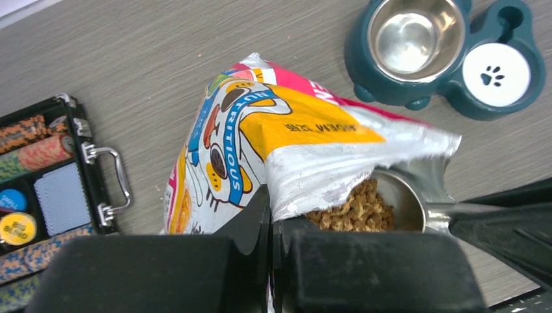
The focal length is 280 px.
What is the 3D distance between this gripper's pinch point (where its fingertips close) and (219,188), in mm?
45

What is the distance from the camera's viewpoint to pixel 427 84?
0.362m

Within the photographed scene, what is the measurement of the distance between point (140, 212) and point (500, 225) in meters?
0.435

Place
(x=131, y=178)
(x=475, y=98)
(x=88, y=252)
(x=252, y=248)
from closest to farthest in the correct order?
(x=88, y=252) < (x=252, y=248) < (x=475, y=98) < (x=131, y=178)

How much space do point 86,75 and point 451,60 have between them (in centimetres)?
54.8

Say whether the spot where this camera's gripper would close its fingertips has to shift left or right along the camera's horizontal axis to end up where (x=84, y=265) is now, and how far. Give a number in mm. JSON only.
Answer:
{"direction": "left", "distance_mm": 19}

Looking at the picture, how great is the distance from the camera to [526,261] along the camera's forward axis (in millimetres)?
173

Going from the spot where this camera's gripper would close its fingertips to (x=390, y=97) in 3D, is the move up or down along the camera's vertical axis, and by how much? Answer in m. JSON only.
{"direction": "up", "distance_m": 0.103}

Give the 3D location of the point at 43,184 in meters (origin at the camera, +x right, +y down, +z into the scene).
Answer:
(-0.352, 0.042, 0.423)

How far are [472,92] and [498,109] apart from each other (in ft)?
0.125

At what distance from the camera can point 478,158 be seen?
0.400 meters

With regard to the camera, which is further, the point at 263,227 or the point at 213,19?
the point at 213,19

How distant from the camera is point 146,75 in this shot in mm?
453

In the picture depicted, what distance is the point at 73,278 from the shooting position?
31mm

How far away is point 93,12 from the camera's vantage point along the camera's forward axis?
471mm

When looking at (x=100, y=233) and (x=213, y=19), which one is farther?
(x=213, y=19)

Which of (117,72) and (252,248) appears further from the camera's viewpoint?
(117,72)

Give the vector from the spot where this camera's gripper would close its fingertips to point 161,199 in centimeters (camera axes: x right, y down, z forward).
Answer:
(-17.2, 4.7, 28.2)

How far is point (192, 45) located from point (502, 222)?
449 mm

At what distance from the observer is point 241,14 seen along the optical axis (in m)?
0.450

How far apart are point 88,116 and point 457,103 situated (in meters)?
0.567

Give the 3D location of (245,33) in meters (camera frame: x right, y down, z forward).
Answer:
(-0.048, -0.196, 0.446)

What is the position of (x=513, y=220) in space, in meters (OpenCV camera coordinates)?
(0.146, 0.039, 0.170)

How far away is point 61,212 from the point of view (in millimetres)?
412

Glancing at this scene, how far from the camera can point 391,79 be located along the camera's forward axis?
363 mm

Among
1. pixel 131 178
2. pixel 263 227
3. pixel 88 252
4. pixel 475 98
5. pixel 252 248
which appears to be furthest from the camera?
pixel 131 178

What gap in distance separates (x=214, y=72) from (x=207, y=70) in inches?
0.49
